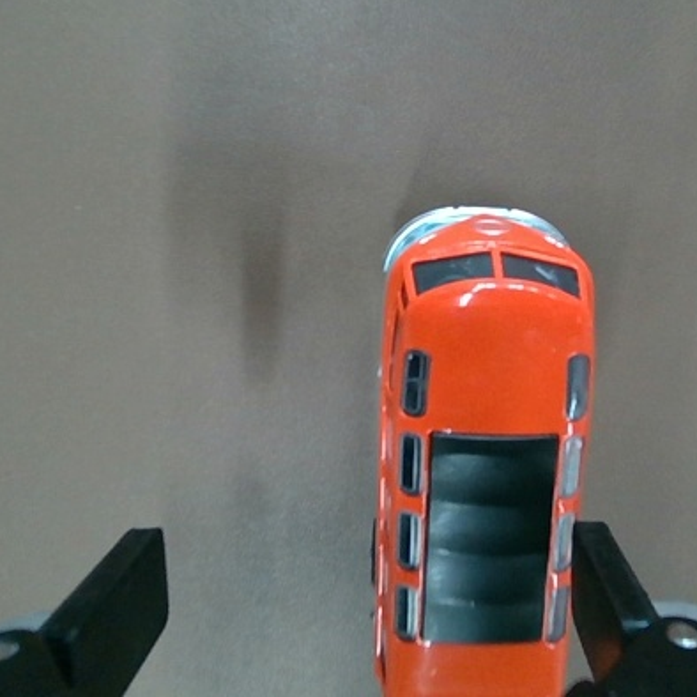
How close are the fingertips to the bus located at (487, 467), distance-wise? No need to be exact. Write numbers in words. Four centimetres.
